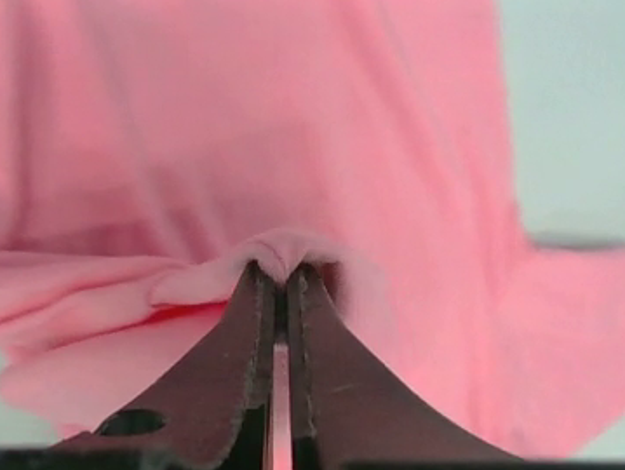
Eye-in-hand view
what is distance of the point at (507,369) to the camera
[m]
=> about 0.411 m
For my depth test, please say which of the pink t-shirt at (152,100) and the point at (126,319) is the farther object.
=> the pink t-shirt at (152,100)
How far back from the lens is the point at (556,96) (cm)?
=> about 41.0 cm
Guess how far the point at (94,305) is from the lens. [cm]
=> about 22.8 cm
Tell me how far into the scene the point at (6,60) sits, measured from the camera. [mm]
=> about 247 mm
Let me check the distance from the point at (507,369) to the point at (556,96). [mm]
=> about 163 mm
